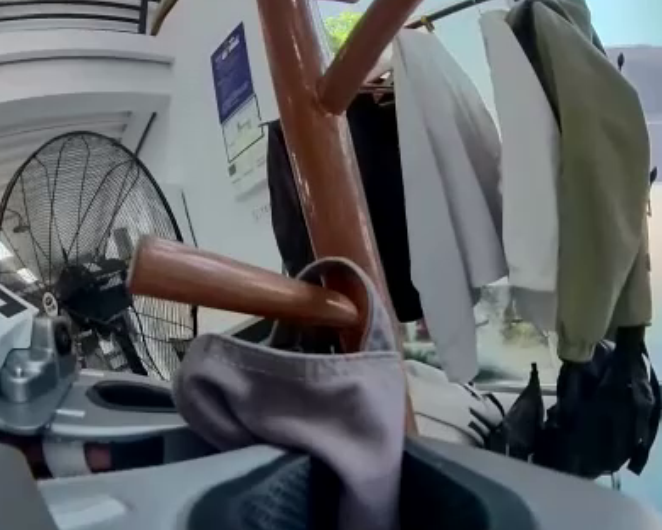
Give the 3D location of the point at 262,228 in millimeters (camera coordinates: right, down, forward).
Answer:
(-311, -168, 1173)

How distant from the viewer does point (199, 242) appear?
1.618 metres

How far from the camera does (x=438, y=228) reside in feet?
1.454

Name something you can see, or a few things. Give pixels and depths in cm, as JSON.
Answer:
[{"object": "low peg", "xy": [233, 281], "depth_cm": 9.2}]

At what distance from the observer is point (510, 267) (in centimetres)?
36.9

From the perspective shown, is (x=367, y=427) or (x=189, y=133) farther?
(x=189, y=133)

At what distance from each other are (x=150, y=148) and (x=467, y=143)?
2.350m

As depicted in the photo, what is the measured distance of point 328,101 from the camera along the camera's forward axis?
11.2cm

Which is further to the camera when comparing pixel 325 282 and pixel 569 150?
pixel 569 150

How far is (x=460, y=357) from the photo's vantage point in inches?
17.34

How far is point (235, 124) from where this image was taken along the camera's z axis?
44.39 inches

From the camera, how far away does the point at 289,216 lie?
0.641m

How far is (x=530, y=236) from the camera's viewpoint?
0.326 meters

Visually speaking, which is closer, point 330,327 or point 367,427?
point 367,427

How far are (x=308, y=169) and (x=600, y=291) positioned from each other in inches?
16.33

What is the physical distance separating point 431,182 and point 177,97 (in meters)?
1.819

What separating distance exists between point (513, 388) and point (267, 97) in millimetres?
1803

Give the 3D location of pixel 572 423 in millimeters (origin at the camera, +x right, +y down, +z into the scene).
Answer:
(631, 400, 411)
